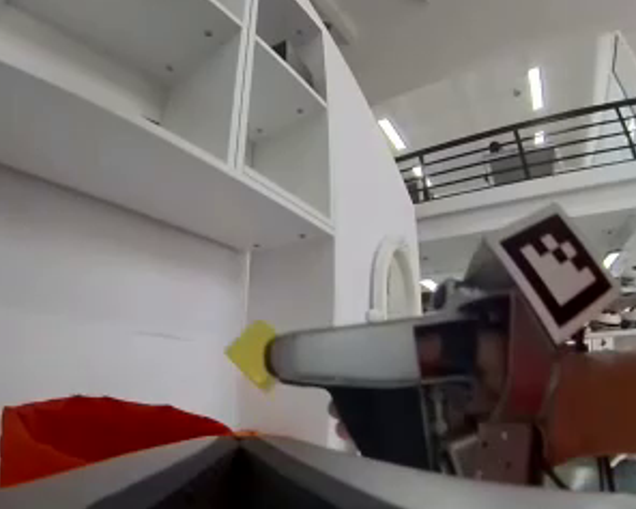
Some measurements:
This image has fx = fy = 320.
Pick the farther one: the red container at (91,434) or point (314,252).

point (314,252)

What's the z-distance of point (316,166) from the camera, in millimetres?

719 mm

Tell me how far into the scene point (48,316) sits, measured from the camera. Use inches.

14.3 in

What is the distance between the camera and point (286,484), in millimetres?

75 mm

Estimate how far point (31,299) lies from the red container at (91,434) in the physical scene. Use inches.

10.6 in

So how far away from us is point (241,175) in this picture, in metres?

0.452 m

